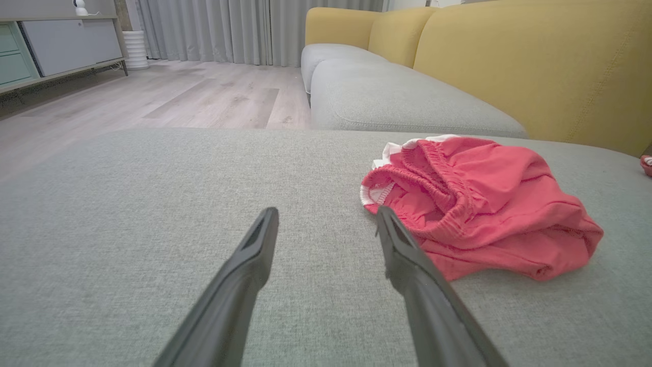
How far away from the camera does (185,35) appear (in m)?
3.032

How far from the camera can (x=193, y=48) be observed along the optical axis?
10.236 ft

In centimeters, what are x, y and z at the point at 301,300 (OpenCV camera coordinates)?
(-1.6, 6.6, 15.6)

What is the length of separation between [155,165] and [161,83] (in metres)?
2.388

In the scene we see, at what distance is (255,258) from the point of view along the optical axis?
7.9 centimetres

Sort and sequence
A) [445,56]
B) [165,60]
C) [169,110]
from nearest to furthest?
[445,56]
[169,110]
[165,60]

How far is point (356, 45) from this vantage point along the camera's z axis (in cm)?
247.7

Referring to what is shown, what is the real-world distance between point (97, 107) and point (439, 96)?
6.380 ft

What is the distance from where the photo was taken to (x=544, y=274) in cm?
17.1

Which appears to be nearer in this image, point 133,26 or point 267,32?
point 133,26

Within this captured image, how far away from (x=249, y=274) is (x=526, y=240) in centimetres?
18.9

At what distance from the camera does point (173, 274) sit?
6.45 inches

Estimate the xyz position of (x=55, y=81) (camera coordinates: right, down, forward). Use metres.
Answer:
(-2.229, -0.939, 1.918)

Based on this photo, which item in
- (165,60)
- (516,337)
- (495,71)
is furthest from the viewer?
(165,60)

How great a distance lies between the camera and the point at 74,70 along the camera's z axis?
169.1cm

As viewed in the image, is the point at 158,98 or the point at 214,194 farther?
the point at 158,98

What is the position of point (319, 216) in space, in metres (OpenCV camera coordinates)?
(-0.006, 0.018, 0.215)

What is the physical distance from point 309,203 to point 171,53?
3951 mm

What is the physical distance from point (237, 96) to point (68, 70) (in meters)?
1.164

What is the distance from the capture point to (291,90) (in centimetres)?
217.0

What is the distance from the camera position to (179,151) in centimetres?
31.0

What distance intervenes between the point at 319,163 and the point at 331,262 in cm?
14.1
